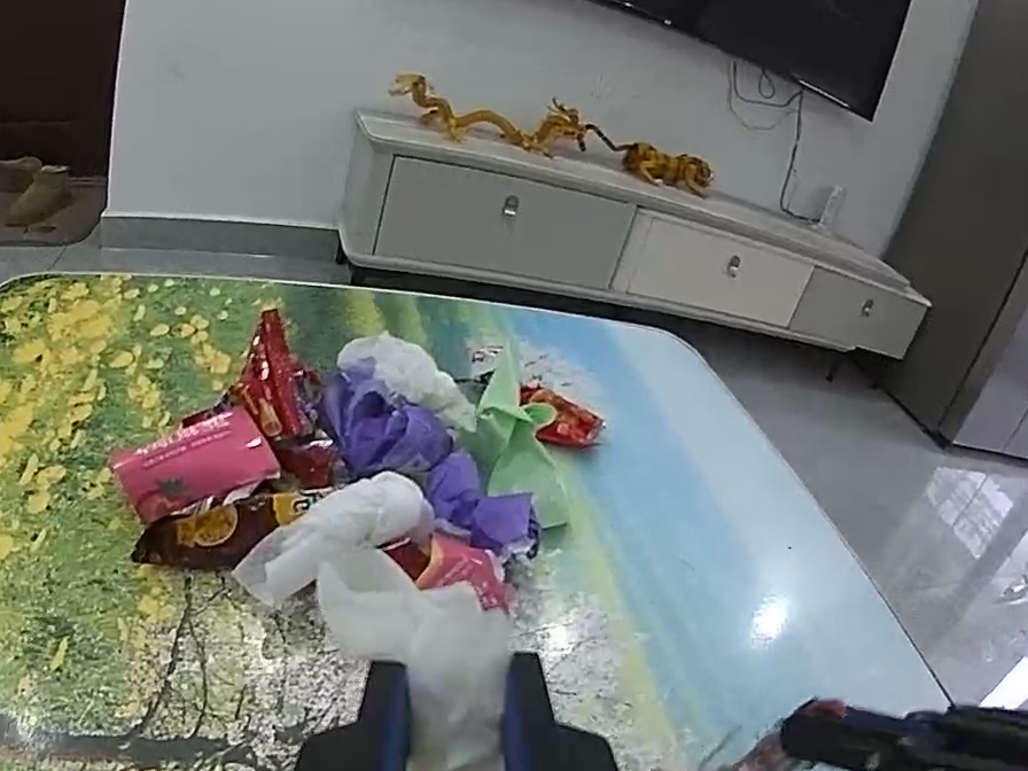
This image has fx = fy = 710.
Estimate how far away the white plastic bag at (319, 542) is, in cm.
29.2
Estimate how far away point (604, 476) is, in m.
0.415
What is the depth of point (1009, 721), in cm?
20.1
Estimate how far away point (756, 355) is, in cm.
199.8
